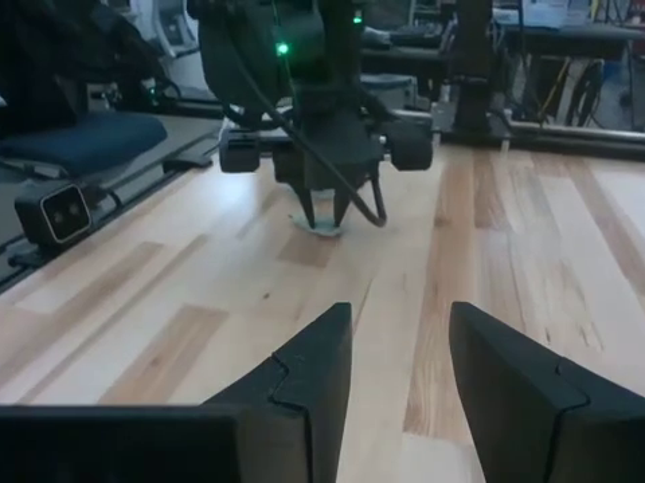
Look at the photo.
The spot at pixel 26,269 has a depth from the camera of 380 mm.
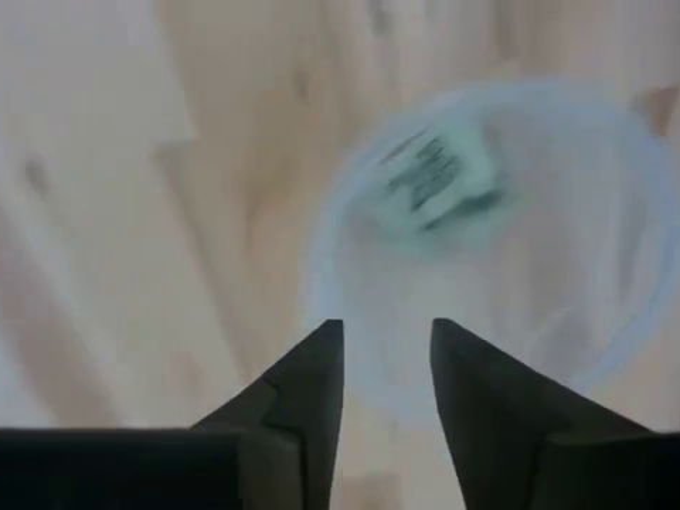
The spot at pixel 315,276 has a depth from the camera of 210 mm.
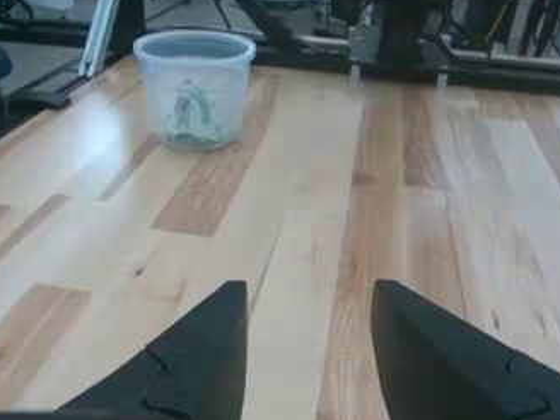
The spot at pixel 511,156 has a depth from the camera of 520 mm.
